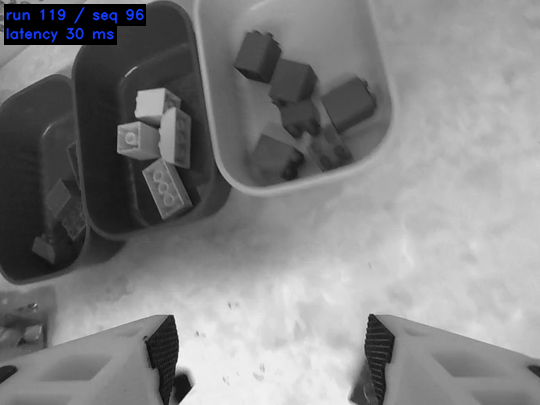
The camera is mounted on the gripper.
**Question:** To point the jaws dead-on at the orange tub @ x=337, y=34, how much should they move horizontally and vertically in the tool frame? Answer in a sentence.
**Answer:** The alignment correction needed for the orange tub @ x=337, y=34 in the tool frame is 70mm to the right and 84mm up.

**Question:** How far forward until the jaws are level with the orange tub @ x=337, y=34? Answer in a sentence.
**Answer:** Moving straight along its axis, the tool tip reaches the level of the orange tub @ x=337, y=34 after 313mm.

